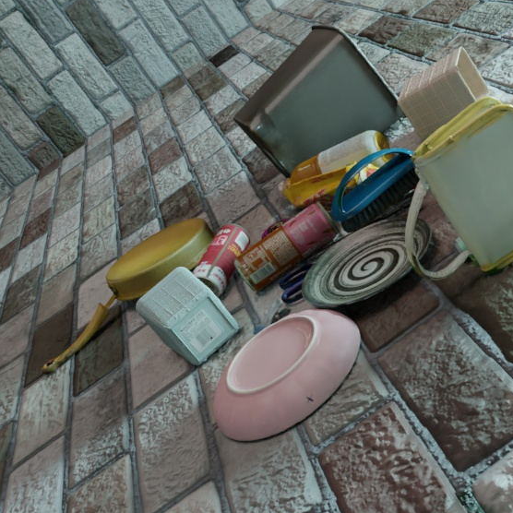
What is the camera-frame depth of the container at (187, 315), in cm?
113.7
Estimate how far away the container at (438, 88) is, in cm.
129.1
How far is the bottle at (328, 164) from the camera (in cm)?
131.0
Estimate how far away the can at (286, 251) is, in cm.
118.6
